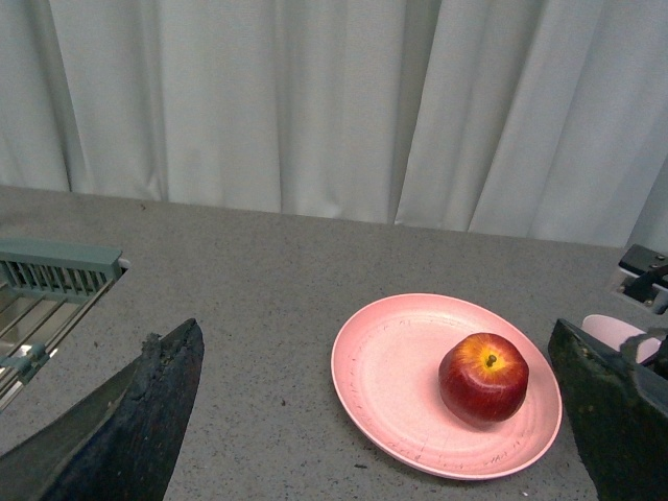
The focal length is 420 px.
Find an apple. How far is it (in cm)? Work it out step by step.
Location: (484, 377)
Opposite edges: (452, 411), (516, 348)
Apparent size = √((516 - 452)² + (411 - 348)²) = 90 px
Physical size ≈ 8.2 cm
Depth = focal length · physical size / apparent size = 420 · 8.2 / 90 = 38.3 cm
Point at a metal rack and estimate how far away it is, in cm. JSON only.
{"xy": [52, 276], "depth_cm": 63.3}
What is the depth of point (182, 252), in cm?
63.2
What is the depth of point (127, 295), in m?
0.544
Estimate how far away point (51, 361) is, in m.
0.447
